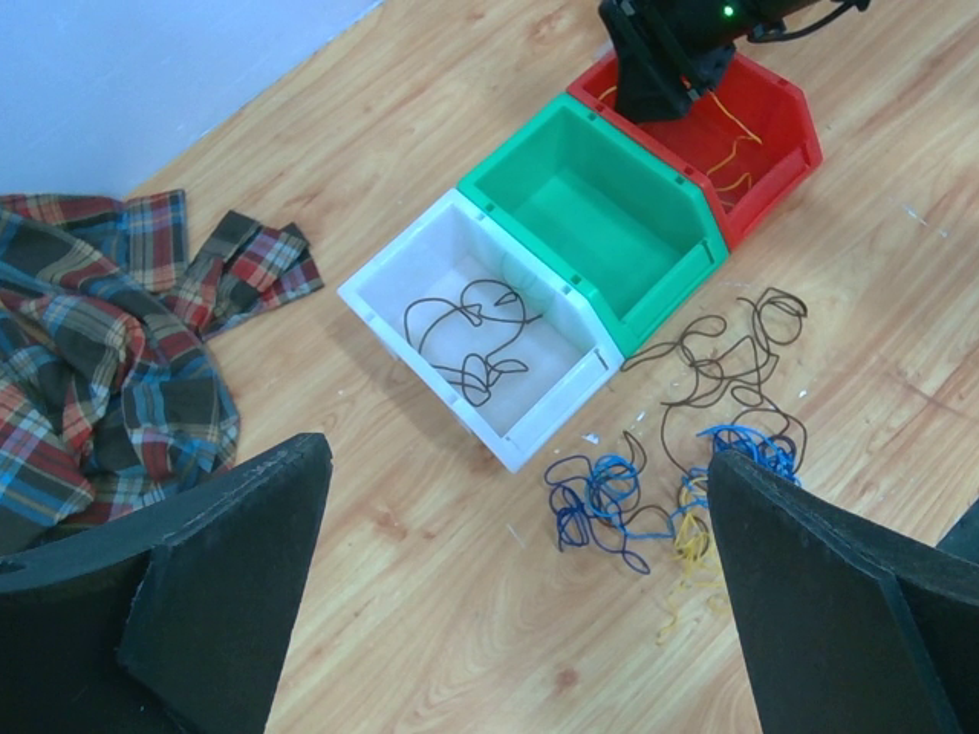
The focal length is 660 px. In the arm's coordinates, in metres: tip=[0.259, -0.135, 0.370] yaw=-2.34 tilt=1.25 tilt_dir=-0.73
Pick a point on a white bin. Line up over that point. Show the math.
White bin: at (456, 248)
Spot straight below the gripper: (576, 578)
Offset right in the picture ≈ -0.094 m
Offset up in the picture ≈ 0.257 m
Picture right, in the arm's axes = (cos(yaw), sin(yaw)) = (cos(-2.34), sin(-2.34)) = (-0.696, -0.718)
Picture up, in the arm's axes = (-sin(yaw), cos(yaw)) = (0.718, -0.696)
Move = offset right · picture right + offset up · picture up = -0.094 · (-0.696, -0.718) + 0.257 · (0.718, -0.696) = (0.250, -0.111) m
New position = tip + move = (0.259, -0.135) + (0.250, -0.111) = (0.509, -0.246) m
Length of the move = √(0.250² + (-0.111)²) = 0.274 m
Lined up to begin with (within 0.02 m)? 0.274 ≥ 0.02, so no
